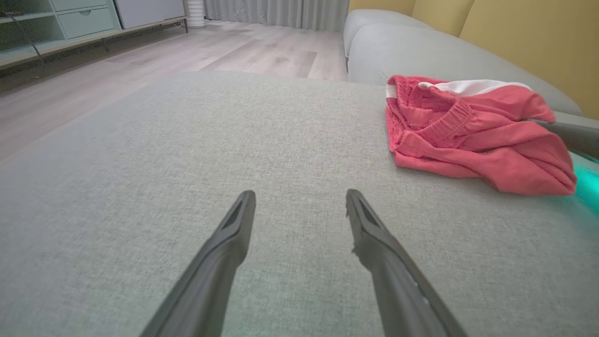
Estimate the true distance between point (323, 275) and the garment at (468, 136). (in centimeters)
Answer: approx. 16.6 cm
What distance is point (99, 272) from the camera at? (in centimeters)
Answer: approx. 13.4 cm
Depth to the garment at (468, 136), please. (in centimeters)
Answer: approx. 18.9 cm
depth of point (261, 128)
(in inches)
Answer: approx. 9.5 in
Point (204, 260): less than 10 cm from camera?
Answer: yes
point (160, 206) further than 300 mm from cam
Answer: no
